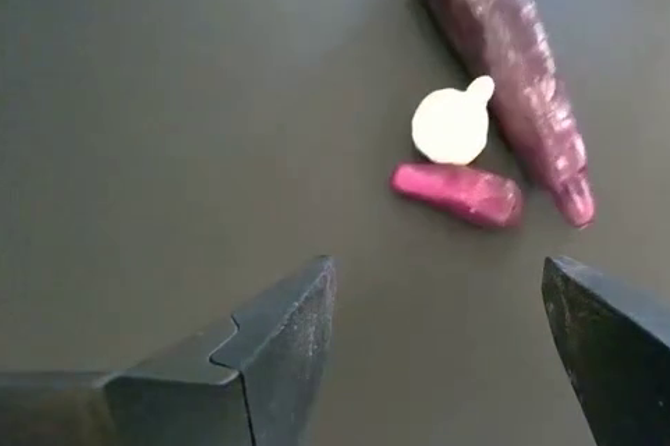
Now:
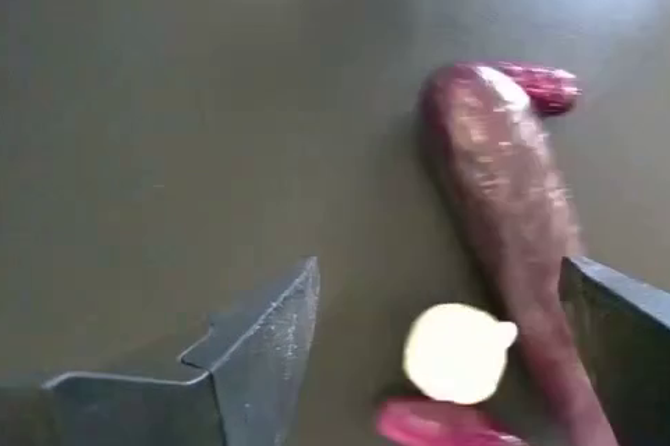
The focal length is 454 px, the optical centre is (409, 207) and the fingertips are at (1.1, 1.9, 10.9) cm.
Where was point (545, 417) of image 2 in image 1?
[527, 183]
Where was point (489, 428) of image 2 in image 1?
[480, 174]
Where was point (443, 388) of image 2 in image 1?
[443, 146]
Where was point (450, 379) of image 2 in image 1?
[447, 138]
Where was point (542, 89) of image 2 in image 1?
out of view
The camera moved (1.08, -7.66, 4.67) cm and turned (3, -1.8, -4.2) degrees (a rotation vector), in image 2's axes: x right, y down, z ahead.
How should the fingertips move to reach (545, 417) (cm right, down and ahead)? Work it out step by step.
In image 1: (527, 183)
Lens distortion: small
Without the rotation = (527, 183) rotated by (-3, 1.8, 4.2) degrees = (543, 216)
Shift in y = 216 − 417 = -201 px
Pixels from centre = 216 − 207 = 9 px
Depth = (focal length × move down − pixels from centre × move ahead) / shift = (454 × (-7.66) − 9 × 4.67) / (-201) = (-3477.64 − 42.03) / (-201) = -3519.67 / (-201) = 17.5 cm
Right of the camera = (x − centre x) × depth / focal length = (545 − 409) × 17.5 / 454 = 5.2 cm
Down from the camera = (y − centre y) × depth / focal length = (417 − 207) × 17.5 / 454 = 8.1 cm
Offset = (right, down, depth) − fingertips = (5.2, 8.1, 17.5) − (1.1, 1.9, 10.9) = (4.1, 6.2, 6.6) cm
Between the fingers? no
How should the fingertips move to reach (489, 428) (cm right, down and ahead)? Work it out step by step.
In image 1: (480, 174)
Lens distortion: small
Without the rotation = (480, 174) rotated by (-3, 1.8, 4.2) degrees = (496, 204)
Shift in y = 204 − 428 = -224 px
Pixels from centre = 204 − 207 = -3 px
Depth = (focal length × move down − pixels from centre × move ahead) / shift = (454 × (-7.66) − (-3) × 4.67) / (-224) = (-3477.64 − (-14.01)) / (-224) = -3463.63 / (-224) = 15.5 cm
Right of the camera = (x − centre x) × depth / focal length = (489 − 409) × 15.5 / 454 = 2.7 cm
Down from the camera = (y − centre y) × depth / focal length = (428 − 207) × 15.5 / 454 = 7.5 cm
Offset = (right, down, depth) − fingertips = (2.7, 7.5, 15.5) − (1.1, 1.9, 10.9) = (1.6, 5.6, 4.6) cm
Between the fingers? no
